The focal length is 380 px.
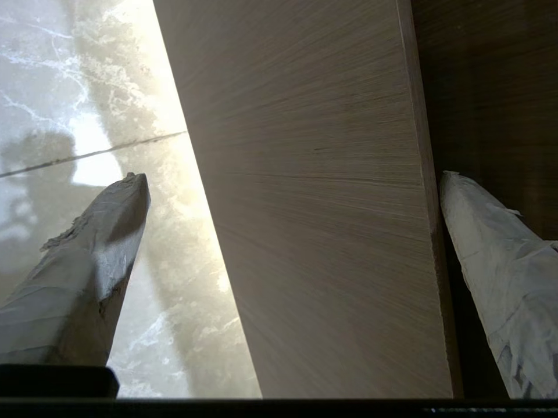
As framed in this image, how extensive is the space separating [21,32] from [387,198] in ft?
1.669

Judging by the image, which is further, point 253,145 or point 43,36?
point 43,36

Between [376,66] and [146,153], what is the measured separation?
17.41 inches

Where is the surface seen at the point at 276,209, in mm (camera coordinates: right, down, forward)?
(-2, 0, 198)

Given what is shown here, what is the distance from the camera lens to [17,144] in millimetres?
449

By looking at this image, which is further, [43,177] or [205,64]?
[43,177]

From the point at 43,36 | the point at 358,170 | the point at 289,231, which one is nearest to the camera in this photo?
the point at 358,170

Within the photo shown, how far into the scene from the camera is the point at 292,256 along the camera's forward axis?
0.200 meters

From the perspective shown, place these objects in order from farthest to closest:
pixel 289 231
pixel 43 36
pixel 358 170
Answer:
pixel 43 36 → pixel 289 231 → pixel 358 170

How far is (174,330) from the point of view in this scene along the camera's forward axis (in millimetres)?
555

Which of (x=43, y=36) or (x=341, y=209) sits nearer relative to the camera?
(x=341, y=209)

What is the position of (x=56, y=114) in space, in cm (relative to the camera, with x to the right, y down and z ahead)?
(-28.4, -12.0, 46.2)

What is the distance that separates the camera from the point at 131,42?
19.08 inches

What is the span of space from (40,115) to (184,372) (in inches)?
16.41

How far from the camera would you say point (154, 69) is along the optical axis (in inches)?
19.69

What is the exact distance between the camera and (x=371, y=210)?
14.1 centimetres

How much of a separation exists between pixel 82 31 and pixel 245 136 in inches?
15.43

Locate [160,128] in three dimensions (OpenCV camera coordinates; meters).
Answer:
(-0.166, -0.113, 0.513)

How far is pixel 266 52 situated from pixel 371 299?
0.118 m

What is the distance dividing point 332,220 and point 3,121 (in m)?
0.471

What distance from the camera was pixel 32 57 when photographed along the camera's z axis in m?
0.444

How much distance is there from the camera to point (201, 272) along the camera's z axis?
561 millimetres

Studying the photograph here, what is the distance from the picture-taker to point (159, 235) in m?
0.531
